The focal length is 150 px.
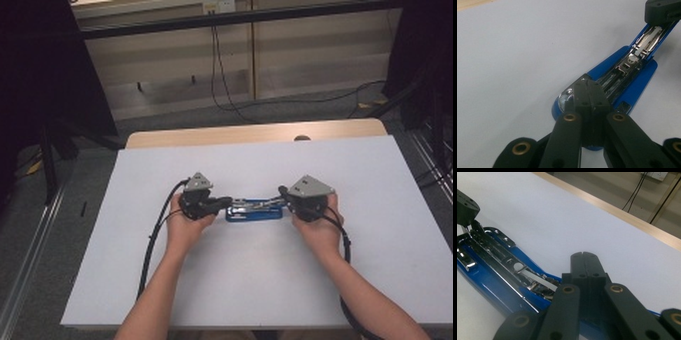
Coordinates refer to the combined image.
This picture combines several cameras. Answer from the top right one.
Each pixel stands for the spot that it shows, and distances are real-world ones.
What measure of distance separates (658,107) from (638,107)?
0.023m

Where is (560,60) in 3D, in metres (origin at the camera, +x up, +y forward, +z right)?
(0.028, 0.181, -0.010)

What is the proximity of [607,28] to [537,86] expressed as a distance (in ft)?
0.499

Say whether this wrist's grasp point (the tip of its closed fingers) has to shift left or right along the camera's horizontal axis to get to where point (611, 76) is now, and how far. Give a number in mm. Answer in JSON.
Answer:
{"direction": "right", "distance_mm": 26}

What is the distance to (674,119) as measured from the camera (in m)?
0.147

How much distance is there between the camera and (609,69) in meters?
0.139

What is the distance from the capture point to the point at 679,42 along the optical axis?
23.3 cm

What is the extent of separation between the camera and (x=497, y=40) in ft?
0.629

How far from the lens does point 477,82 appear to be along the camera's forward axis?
5.94 inches

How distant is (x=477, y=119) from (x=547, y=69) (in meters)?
0.081

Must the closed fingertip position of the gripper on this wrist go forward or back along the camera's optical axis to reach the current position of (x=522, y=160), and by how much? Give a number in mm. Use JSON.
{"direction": "back", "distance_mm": 63}

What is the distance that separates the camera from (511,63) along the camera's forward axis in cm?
17.0

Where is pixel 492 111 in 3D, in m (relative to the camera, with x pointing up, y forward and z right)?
(-0.024, 0.134, -0.067)

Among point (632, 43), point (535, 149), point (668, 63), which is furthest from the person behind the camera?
point (668, 63)

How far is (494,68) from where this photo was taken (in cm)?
16.3

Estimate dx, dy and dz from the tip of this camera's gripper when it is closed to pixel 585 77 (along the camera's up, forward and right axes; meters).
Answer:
(0.014, 0.028, 0.005)

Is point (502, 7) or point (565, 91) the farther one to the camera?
point (502, 7)

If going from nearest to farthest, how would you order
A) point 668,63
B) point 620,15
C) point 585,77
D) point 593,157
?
point 593,157, point 585,77, point 668,63, point 620,15

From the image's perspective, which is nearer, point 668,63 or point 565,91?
point 565,91

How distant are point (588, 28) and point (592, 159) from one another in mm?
182

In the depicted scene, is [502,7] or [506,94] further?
[502,7]

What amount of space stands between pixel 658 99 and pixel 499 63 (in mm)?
177

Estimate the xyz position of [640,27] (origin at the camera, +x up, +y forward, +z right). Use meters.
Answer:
(0.095, 0.249, 0.119)

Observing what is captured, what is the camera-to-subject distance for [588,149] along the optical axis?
121 mm

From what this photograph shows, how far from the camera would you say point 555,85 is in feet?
0.520

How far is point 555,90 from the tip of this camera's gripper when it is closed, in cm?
4.8

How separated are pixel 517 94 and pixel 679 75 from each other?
193mm
